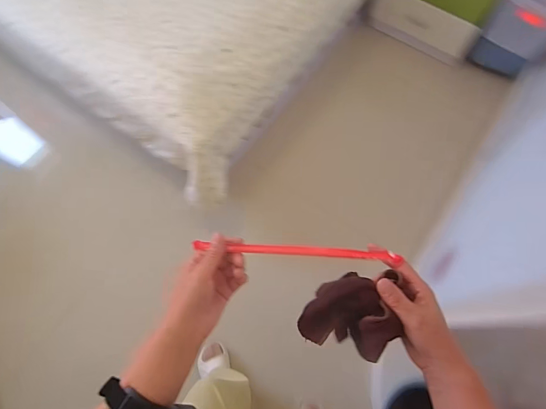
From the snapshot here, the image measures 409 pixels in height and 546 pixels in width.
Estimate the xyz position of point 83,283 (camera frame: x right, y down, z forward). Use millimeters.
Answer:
(-1145, 478, 2114)

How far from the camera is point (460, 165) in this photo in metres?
1.66

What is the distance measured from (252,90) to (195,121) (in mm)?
255

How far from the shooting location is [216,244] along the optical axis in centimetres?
42.8

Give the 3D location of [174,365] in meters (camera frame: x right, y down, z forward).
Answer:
(-0.107, 0.174, 0.379)

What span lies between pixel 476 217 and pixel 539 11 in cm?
95.2

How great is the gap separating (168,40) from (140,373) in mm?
1184

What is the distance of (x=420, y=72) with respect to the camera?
6.158 ft

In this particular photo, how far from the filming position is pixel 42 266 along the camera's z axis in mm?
2044

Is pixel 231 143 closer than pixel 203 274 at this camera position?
No

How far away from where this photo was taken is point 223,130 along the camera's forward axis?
1.23 meters

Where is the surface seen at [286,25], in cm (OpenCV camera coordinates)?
(5.1, -68.4, 134.1)

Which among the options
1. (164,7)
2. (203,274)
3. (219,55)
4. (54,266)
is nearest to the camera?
(203,274)

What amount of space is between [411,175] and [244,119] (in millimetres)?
923

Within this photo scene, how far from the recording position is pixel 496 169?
1.17 metres

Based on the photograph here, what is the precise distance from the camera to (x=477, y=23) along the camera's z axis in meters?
1.66

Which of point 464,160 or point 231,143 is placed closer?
point 231,143

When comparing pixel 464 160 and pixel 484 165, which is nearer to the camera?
pixel 484 165

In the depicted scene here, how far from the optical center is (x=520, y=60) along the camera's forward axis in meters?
1.59

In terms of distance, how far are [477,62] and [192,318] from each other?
6.286ft

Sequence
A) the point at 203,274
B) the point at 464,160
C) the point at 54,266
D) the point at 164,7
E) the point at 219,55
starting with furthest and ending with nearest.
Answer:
the point at 54,266 > the point at 464,160 > the point at 164,7 > the point at 219,55 > the point at 203,274

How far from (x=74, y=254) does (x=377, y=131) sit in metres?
2.04

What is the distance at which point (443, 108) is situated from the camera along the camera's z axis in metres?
1.84
